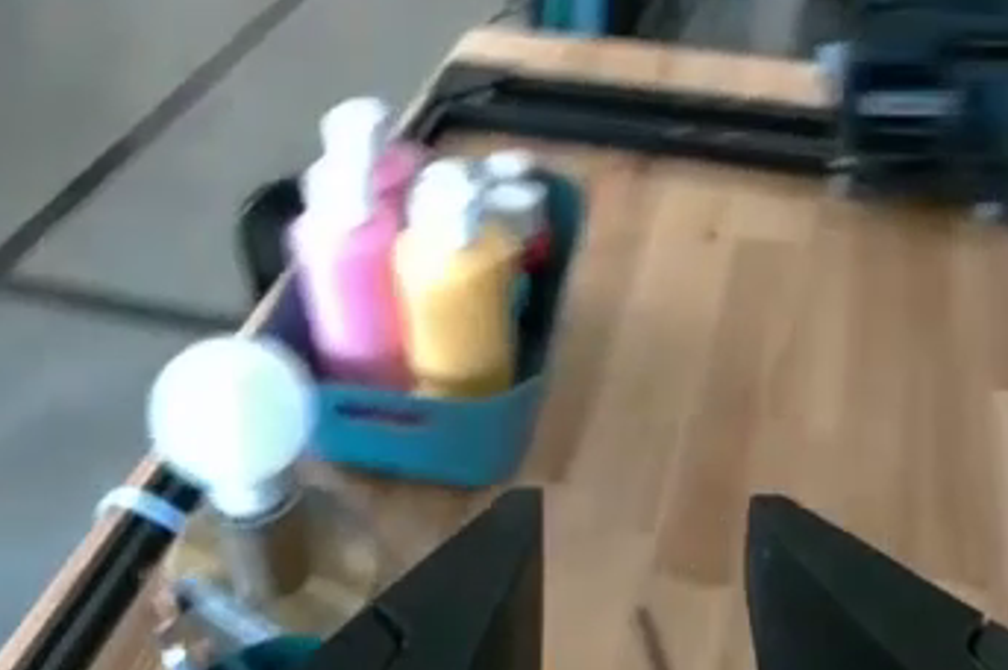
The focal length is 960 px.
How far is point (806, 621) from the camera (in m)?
0.09
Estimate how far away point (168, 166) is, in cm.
235.0
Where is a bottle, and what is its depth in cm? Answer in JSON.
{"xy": [342, 236], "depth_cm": 42.9}
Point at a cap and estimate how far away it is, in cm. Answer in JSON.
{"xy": [230, 395], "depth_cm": 34.8}
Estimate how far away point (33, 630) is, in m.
0.42
